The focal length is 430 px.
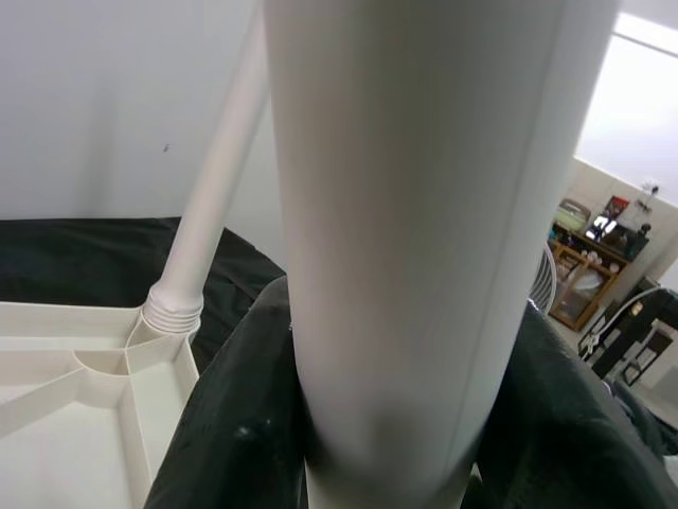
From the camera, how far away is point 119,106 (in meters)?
0.502

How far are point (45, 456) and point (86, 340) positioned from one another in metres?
0.111

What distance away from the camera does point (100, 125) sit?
502 millimetres

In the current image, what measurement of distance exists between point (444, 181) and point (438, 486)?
0.146 feet

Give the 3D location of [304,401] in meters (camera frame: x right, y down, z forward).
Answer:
(-0.006, 0.021, 0.062)

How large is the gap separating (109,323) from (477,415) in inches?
15.43

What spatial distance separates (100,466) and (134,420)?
33 millimetres

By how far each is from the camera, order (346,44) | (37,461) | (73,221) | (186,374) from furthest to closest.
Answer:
(73,221), (186,374), (37,461), (346,44)

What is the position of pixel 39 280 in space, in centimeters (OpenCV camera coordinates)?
(-31.1, 2.6, 43.4)

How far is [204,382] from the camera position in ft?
0.198

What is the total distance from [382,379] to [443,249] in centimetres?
1.9

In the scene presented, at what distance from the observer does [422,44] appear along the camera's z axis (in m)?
0.044

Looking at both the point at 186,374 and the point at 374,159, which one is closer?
the point at 374,159

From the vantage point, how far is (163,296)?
1.183ft

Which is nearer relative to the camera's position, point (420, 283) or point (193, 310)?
point (420, 283)

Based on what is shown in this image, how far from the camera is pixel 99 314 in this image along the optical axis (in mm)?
372

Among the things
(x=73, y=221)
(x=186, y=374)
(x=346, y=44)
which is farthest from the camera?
(x=73, y=221)

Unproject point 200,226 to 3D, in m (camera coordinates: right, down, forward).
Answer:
(-0.117, -0.023, 0.348)

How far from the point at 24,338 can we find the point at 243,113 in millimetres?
258

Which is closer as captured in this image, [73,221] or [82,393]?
[82,393]

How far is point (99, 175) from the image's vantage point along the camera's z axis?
1.770ft

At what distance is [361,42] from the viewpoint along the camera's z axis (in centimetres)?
4.6

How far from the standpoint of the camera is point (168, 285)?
35.9 cm
